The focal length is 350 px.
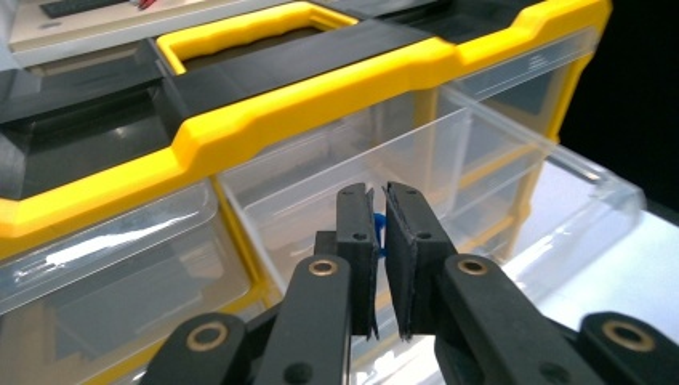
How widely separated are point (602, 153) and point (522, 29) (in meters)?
0.959

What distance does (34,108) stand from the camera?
0.155m

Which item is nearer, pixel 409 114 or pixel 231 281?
pixel 231 281

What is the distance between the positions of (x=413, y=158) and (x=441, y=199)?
0.154 ft

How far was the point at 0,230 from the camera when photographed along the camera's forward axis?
0.348 ft

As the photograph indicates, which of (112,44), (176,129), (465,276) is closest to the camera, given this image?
(465,276)

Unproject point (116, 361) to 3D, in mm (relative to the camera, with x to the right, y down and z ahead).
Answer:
(-108, 82, 167)

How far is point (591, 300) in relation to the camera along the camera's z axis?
388 millimetres

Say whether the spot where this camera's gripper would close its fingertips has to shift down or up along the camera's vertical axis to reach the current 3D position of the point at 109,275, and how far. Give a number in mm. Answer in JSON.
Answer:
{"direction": "down", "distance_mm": 26}

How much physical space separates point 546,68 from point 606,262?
13.36 inches

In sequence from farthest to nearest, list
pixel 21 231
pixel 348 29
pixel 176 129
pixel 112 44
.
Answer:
pixel 112 44, pixel 348 29, pixel 176 129, pixel 21 231

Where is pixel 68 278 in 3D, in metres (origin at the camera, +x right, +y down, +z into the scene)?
(-0.092, 0.029, 0.116)

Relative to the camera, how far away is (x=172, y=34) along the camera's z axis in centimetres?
21.8

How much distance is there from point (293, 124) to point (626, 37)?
992mm

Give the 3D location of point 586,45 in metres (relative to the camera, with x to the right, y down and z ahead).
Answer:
(0.154, -0.092, 0.215)

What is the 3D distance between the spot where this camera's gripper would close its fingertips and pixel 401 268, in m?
0.031

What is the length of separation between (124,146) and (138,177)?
0.025 meters

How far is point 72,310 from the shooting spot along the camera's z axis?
141 millimetres

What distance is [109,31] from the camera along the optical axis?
3.270 ft

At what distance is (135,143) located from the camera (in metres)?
0.138

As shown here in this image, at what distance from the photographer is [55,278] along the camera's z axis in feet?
0.377

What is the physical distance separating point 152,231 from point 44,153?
0.197ft

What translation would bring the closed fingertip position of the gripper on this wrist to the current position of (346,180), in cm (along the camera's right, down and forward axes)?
(-0.7, -1.3, 3.7)

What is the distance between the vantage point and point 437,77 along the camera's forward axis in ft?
0.550

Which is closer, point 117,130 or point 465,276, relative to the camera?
point 465,276

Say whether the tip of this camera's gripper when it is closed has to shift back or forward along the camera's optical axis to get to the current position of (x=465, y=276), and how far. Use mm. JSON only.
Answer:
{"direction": "back", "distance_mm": 46}

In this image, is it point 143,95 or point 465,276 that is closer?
point 465,276
